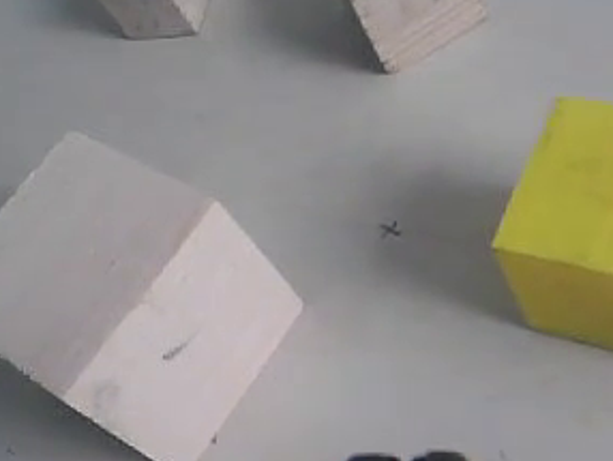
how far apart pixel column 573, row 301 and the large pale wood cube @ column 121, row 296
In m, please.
About 0.146 m.

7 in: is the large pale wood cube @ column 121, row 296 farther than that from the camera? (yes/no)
Yes.

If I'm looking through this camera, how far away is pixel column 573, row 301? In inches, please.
About 13.1 in.

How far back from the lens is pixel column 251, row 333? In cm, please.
About 39.7 cm.

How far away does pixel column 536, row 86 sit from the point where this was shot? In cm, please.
About 42.5 cm.

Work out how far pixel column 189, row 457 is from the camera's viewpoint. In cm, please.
About 39.6 cm.

